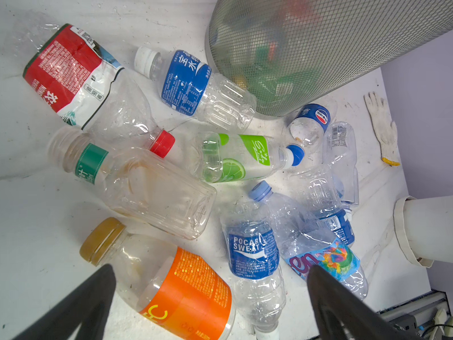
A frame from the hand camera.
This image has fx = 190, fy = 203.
Query: Is it untrue that the orange bottle at (x=190, y=294) is not right of the bottles at (x=267, y=59)?
Result: no
Query: If a cursor that belongs on the orange bottle at (x=190, y=294) sat on the bottles at (x=267, y=59) instead, which way would it be off, left or right?
Result: right
Query: If you slide a sheet of paper up over the printed photo from its bottom edge, which of the orange bottle at (x=190, y=294) or the bottles at (x=267, y=59) gets hidden first?
Result: the orange bottle
